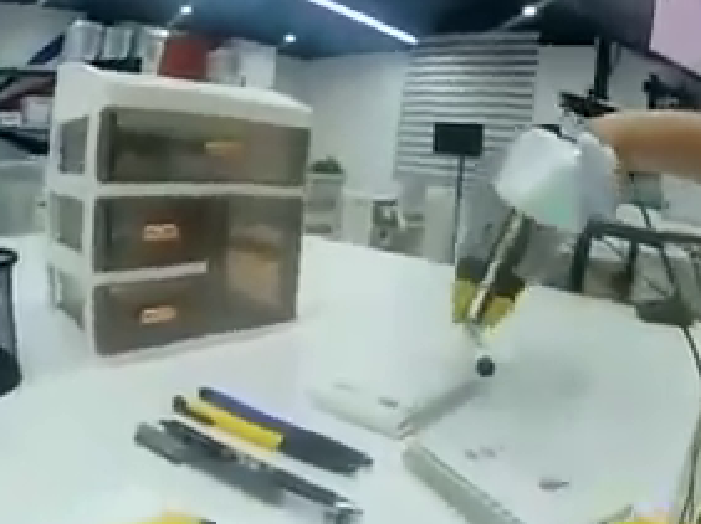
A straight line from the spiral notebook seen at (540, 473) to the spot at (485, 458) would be 3.4 centimetres long.
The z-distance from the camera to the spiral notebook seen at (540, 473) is 27.0 centimetres.
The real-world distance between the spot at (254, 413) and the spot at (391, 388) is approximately 10.5 centimetres.
